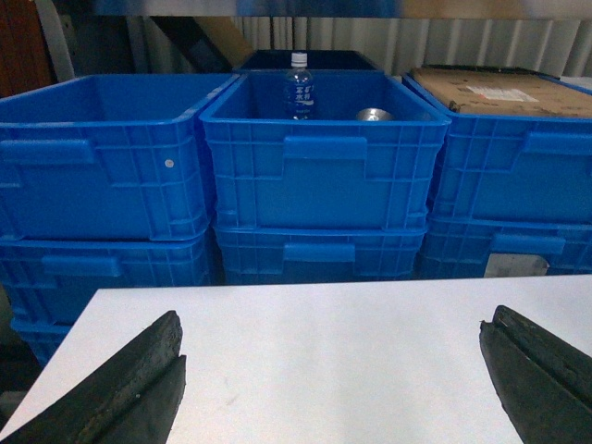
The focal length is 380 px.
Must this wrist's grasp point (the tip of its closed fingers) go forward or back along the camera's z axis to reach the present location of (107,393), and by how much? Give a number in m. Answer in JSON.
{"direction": "back", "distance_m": 0.031}

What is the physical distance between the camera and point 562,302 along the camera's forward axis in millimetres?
486

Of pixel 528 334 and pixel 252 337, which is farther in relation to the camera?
pixel 252 337

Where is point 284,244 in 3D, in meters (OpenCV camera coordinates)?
(-0.029, 0.019, 0.540)

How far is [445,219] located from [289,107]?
387 millimetres

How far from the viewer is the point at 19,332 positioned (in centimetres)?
57.9

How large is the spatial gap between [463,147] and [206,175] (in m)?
0.355

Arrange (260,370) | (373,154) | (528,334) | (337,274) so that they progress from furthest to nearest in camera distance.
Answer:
(337,274) > (373,154) > (260,370) > (528,334)

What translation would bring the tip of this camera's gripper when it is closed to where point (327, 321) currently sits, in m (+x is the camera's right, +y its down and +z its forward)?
(0.019, 0.086, 0.353)

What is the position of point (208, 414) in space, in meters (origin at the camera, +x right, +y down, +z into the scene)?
(-0.089, 0.170, 0.346)

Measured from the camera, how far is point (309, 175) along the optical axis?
490 mm

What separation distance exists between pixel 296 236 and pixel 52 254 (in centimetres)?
33.3

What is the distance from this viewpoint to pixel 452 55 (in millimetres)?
1856

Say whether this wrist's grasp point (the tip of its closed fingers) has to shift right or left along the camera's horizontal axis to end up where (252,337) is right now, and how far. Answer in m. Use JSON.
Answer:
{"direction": "left", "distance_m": 0.068}

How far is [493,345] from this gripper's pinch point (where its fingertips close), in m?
0.043

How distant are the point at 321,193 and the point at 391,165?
0.099 m

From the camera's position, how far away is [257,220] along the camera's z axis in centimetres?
53.0

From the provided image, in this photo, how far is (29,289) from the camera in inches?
21.25

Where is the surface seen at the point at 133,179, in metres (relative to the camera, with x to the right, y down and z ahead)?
(-0.207, -0.063, 0.454)

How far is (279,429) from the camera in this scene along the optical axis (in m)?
0.335

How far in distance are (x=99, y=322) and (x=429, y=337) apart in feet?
1.285

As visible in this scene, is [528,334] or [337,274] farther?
[337,274]

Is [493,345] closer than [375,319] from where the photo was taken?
Yes

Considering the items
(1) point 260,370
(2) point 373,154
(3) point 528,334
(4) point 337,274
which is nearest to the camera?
(3) point 528,334

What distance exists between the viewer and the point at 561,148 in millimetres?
488

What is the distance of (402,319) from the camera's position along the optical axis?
0.457 meters
